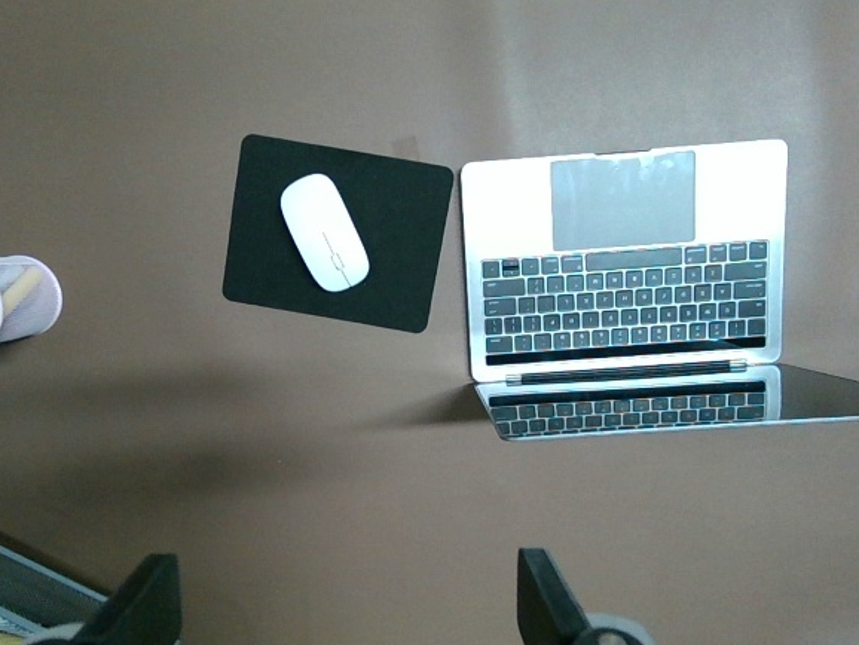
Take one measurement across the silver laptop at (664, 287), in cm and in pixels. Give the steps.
Real size ≈ 30.1 cm
Edges: (469, 301), (782, 280)
Size in the image = sqrt((782 - 469)^2 + (301 - 280)^2) = 314 px
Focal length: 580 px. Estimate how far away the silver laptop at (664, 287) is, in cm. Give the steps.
Depth = focal length * real size / size in the image = 580 * 30.1 / 314 = 55.6 cm
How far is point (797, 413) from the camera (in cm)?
40.0
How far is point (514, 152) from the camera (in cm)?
54.3
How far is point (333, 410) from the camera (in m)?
0.586
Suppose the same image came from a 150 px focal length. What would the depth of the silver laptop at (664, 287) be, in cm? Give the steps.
Depth = focal length * real size / size in the image = 150 * 30.1 / 314 = 14.4 cm
